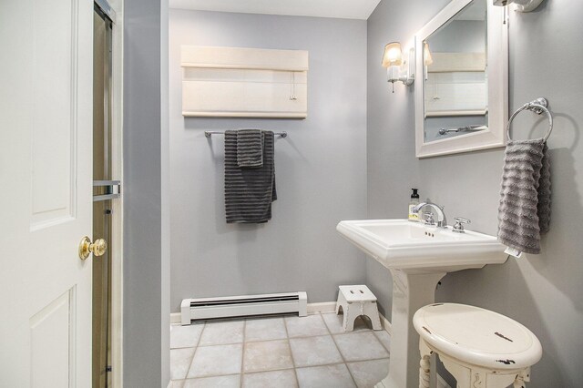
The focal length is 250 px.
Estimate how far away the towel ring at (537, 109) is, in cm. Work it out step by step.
Edges: (507, 121), (553, 121)
Real size ≈ 16.0 cm
Apparent size = 553 − 507 = 46 px
Depth = focal length × real size ÷ apparent size = 250 × 16.0 ÷ 46 = 87.0 cm
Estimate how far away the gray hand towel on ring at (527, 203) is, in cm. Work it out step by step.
Edges: (529, 139), (522, 252)
Real size ≈ 38.1 cm
Apparent size = √((529 − 522)² + (252 − 139)²) = 113 px
Depth = focal length × real size ÷ apparent size = 250 × 38.1 ÷ 113 = 84.3 cm
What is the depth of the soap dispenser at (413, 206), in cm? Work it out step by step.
Edges: (414, 188), (413, 220)
Real size ≈ 20.0 cm
Apparent size = √((414 − 413)² + (220 − 188)²) = 32 px
Depth = focal length × real size ÷ apparent size = 250 × 20.0 ÷ 32 = 156.2 cm
